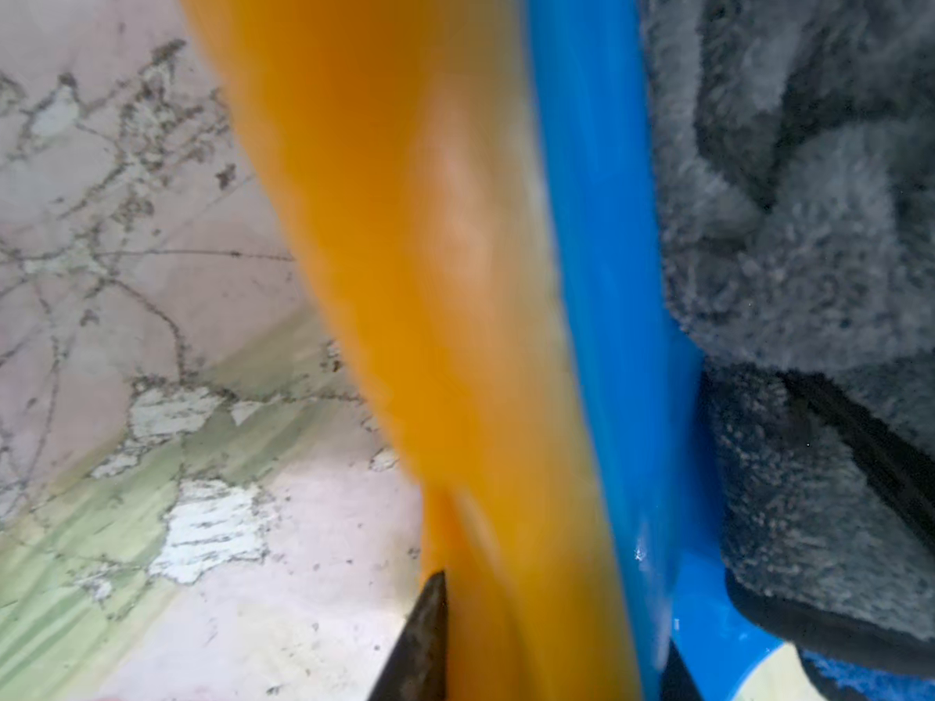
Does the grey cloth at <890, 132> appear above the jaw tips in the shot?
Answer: Yes.
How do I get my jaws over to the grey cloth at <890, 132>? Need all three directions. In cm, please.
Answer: Right by 4.7 cm / up by 7.5 cm / forward by 1.0 cm.
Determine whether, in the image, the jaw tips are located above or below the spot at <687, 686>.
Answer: Above.
